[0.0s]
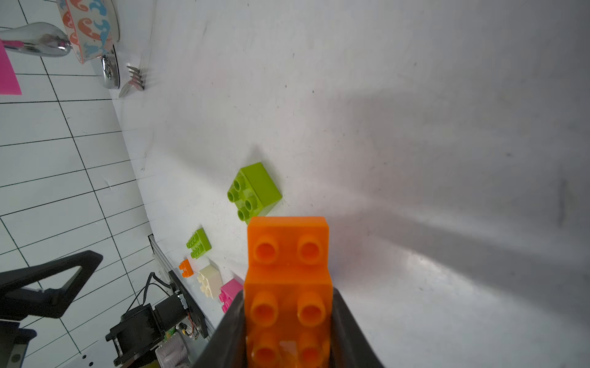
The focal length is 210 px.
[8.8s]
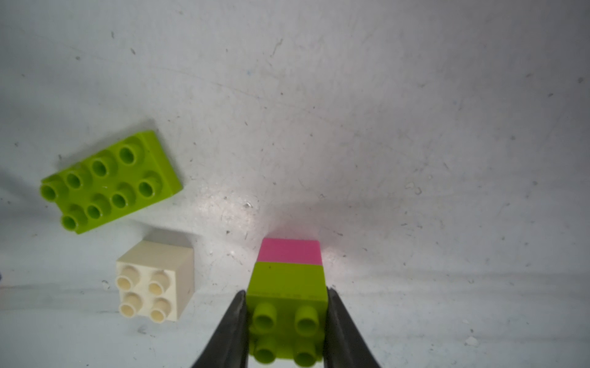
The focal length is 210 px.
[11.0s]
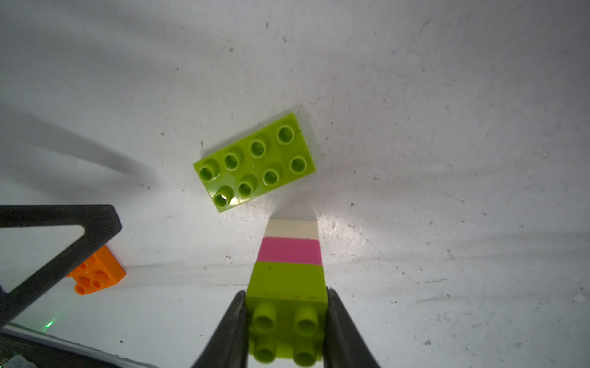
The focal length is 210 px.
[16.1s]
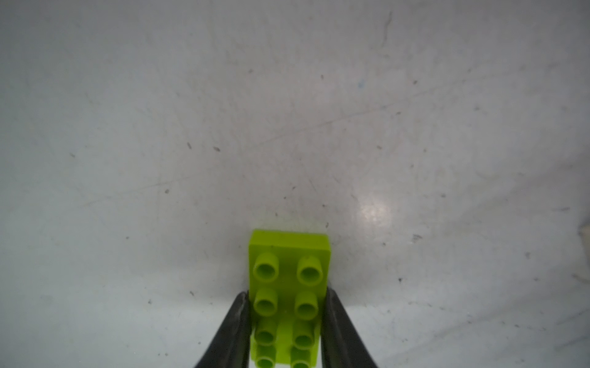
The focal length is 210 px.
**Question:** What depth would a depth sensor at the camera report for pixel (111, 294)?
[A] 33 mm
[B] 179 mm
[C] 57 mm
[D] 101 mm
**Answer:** D

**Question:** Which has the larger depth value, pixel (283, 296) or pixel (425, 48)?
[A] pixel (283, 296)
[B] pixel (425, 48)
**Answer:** A

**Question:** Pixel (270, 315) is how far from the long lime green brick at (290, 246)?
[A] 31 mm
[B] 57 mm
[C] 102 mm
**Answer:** A

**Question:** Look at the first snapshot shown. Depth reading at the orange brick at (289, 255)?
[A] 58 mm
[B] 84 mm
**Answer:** B

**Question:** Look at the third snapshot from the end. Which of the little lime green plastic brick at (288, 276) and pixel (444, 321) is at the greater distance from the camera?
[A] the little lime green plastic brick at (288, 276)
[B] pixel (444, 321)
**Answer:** B

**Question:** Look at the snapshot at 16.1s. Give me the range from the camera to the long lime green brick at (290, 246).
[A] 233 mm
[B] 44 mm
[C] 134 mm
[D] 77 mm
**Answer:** D

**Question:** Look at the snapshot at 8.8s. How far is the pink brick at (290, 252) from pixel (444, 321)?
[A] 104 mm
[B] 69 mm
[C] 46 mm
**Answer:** A

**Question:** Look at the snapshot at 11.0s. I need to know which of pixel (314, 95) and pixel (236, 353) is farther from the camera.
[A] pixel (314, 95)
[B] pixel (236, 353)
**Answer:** A

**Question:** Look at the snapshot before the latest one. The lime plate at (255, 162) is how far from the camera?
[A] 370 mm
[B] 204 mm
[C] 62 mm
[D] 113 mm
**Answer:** D

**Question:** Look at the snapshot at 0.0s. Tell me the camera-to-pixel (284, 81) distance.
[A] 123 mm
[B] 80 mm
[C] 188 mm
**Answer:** A

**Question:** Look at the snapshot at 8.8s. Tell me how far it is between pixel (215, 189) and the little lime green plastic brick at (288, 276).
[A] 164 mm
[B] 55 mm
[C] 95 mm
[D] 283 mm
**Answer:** B

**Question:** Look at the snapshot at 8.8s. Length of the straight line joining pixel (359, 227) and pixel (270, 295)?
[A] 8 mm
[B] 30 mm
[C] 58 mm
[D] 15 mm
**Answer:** C

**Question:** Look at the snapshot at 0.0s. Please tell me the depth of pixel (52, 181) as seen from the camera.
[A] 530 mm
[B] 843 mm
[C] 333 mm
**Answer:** A

